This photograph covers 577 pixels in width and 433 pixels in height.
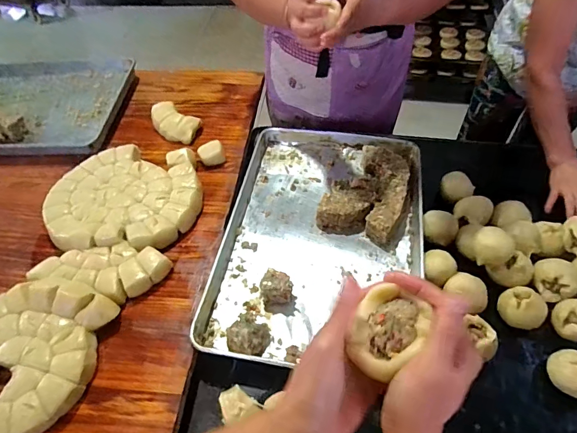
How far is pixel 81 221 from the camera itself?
2.763 feet

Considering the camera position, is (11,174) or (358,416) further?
(11,174)

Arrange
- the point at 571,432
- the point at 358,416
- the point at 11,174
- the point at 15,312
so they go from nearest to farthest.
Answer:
the point at 358,416
the point at 571,432
the point at 15,312
the point at 11,174

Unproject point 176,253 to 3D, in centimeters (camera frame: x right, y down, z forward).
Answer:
(-23.2, 7.7, 83.4)

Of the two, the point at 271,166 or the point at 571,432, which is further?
the point at 271,166

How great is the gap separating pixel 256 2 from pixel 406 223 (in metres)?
0.614

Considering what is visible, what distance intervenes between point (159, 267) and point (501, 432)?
0.646 m

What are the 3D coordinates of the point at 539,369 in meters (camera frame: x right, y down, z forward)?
(0.427, 0.260, 0.684)

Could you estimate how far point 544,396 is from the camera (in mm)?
661

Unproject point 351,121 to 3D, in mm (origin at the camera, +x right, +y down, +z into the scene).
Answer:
(181, -273, 1147)

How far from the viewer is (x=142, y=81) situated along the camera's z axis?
1.256 m

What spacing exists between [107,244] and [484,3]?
2440 millimetres

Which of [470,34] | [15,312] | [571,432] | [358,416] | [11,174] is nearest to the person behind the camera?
[358,416]

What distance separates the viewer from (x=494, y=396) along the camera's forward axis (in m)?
0.658

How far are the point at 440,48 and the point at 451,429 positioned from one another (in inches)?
83.56

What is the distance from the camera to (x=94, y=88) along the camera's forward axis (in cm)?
124.1

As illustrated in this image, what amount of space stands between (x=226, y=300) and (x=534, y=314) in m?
0.560

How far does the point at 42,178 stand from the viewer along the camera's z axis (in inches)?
40.23

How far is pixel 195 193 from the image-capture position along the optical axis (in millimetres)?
887

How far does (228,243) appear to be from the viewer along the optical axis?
2.761 ft

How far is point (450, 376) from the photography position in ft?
0.954

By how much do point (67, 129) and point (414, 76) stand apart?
5.919ft

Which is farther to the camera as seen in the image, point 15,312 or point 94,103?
point 94,103
